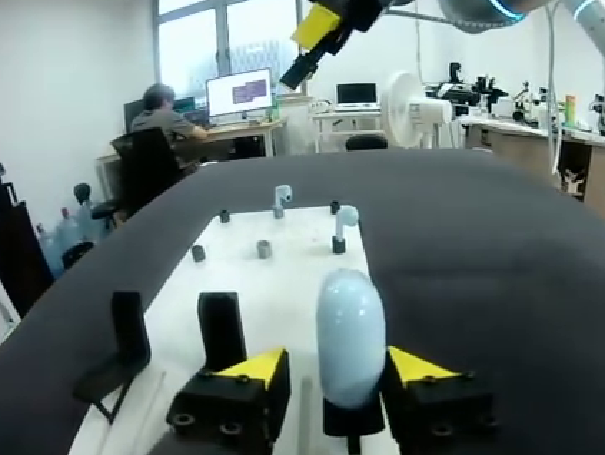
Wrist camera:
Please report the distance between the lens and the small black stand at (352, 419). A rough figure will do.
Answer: about 8 centimetres
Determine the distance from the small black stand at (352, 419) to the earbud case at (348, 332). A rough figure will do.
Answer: about 3 centimetres
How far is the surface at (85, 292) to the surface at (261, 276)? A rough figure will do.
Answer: about 18 centimetres
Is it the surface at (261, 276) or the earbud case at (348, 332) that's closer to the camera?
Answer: the earbud case at (348, 332)
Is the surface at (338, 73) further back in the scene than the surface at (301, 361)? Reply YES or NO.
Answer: YES
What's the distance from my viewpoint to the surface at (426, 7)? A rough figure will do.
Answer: about 200 centimetres
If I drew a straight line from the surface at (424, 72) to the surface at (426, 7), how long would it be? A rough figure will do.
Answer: about 65 centimetres
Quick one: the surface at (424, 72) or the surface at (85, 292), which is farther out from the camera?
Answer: the surface at (424, 72)
